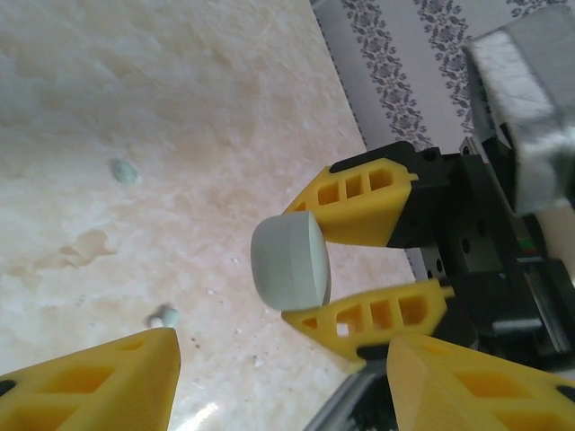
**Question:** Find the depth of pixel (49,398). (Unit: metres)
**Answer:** Looks like 0.061 metres.

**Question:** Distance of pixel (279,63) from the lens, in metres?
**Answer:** Maybe 0.595 metres.

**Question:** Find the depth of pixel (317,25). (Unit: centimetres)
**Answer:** Estimated at 74.2 centimetres.

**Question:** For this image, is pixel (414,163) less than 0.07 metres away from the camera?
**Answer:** no

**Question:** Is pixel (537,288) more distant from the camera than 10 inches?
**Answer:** no

